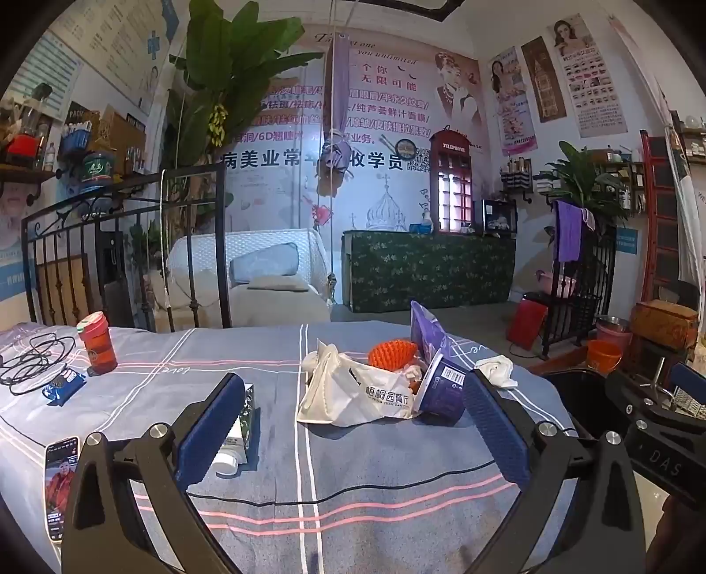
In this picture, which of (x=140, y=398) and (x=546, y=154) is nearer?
(x=140, y=398)

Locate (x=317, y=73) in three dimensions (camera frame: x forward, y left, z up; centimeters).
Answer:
(215.4, 39.7, 240.5)

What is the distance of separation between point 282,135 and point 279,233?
1226 millimetres

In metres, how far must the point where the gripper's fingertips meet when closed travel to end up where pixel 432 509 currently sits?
0.157

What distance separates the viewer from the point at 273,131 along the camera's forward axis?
7.360ft

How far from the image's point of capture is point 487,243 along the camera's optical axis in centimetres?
254.9

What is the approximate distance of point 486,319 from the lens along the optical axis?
218.4 cm

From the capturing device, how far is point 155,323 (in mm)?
1235

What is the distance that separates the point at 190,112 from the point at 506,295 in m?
3.442

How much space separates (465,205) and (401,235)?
3.529 feet

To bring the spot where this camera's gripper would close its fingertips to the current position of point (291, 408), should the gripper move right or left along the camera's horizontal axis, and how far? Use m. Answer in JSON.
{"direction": "left", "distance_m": 0.084}

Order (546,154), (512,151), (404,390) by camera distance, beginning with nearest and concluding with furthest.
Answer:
1. (404,390)
2. (546,154)
3. (512,151)

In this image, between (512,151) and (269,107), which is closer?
(269,107)

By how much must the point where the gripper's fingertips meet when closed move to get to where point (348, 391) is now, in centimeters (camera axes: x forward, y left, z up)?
(15.5, 0.6, -6.9)

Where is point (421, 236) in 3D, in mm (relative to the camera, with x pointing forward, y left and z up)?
(2384, -608, 556)

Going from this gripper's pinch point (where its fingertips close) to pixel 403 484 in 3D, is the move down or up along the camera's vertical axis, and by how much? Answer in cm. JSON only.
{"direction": "down", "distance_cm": 13.1}

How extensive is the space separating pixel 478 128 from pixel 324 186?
2157mm

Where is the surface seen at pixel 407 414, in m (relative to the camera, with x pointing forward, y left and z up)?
(0.304, -0.064, -0.142)

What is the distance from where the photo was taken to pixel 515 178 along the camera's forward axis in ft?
7.765

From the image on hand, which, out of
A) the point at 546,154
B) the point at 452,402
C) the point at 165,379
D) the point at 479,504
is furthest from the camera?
the point at 546,154

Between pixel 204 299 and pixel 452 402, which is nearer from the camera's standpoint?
pixel 452 402

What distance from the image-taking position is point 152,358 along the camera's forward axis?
1.431ft

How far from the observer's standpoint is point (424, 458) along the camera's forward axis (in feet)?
0.753

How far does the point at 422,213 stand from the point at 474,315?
3.978 feet

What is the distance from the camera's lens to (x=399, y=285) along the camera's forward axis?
2410 mm

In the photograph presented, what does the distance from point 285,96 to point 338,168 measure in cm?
112.1

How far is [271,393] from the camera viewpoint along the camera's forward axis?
14.43 inches
